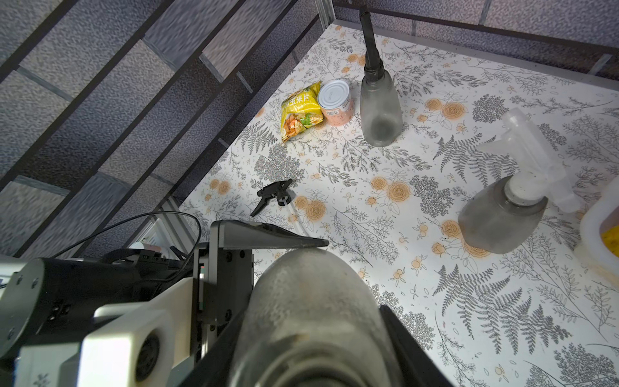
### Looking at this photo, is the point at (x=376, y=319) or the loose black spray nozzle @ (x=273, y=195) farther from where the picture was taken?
The loose black spray nozzle @ (x=273, y=195) lies farther out.

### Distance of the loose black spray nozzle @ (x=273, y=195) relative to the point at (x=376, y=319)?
Estimated: 45.4 cm.

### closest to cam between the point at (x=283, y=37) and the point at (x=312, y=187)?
the point at (x=312, y=187)

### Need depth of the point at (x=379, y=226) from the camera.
41.1 cm or so.

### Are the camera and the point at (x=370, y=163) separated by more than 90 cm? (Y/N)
N

